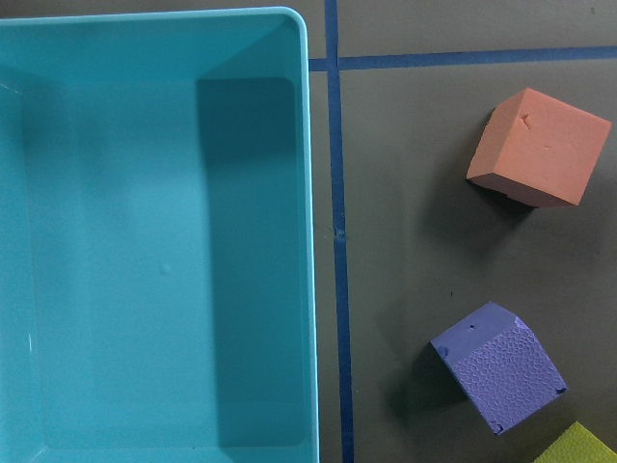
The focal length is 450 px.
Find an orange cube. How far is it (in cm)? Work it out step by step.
Location: (540, 146)
Edges: (485, 128), (591, 173)
Span in pixels = √((591 − 485)² + (173 − 128)²) = 115 px
Actual span ≈ 8.1 cm
Distance from the camera = focal length × actual span ÷ span in pixels = 450 × 8.1 ÷ 115 = 31.7 cm
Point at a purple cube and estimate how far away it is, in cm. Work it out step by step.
Location: (496, 366)
Edges: (463, 391), (537, 339)
Span in pixels = √((537 − 463)² + (391 − 339)²) = 90 px
Actual span ≈ 6.2 cm
Distance from the camera = focal length × actual span ÷ span in pixels = 450 × 6.2 ÷ 90 = 31.0 cm
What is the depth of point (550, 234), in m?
0.36
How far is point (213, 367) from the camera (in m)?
0.37
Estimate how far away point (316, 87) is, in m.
0.35
